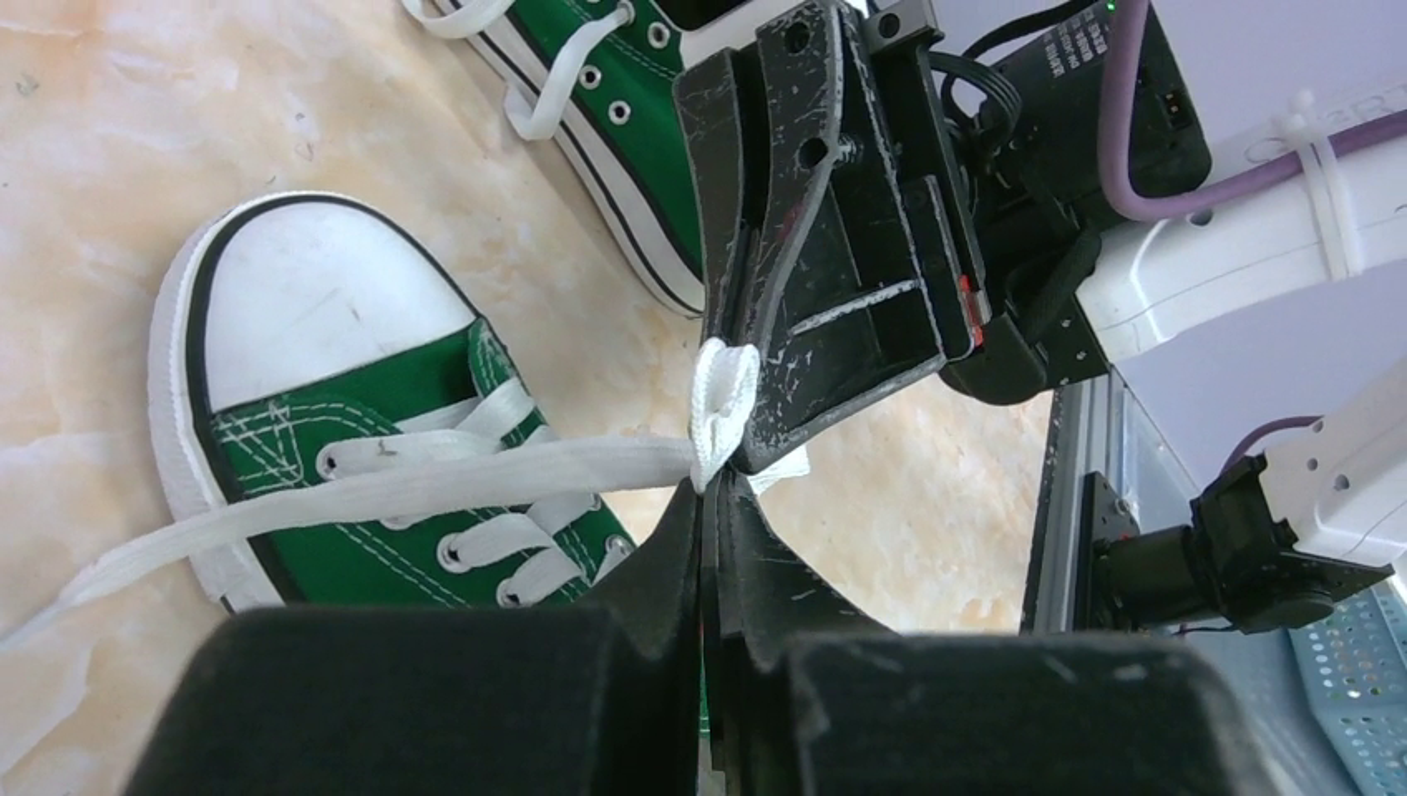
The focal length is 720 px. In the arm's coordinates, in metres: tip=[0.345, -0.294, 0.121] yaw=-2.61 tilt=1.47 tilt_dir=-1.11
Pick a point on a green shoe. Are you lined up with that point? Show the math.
Green shoe: at (334, 365)
Where the gripper would land if it went straight down: (715, 491)
Offset right in the picture ≈ -0.069 m
Offset up in the picture ≈ 0.032 m
Picture right, in the arm's axes = (cos(yaw), sin(yaw)) = (cos(-2.61), sin(-2.61)) = (-0.862, -0.507)
Picture up, in the arm's axes = (-sin(yaw), cos(yaw)) = (0.507, -0.862)
Move = offset right × picture right + offset up × picture up = -0.069 × (-0.862, -0.507) + 0.032 × (0.507, -0.862) = (0.076, 0.007) m
Goal = tip + move = (0.345, -0.294) + (0.076, 0.007) = (0.421, -0.287) m
Length of the move = √(0.076² + 0.007²) = 0.076 m
Lined up (within 0.02 m)? 0.076 ≥ 0.02, so no
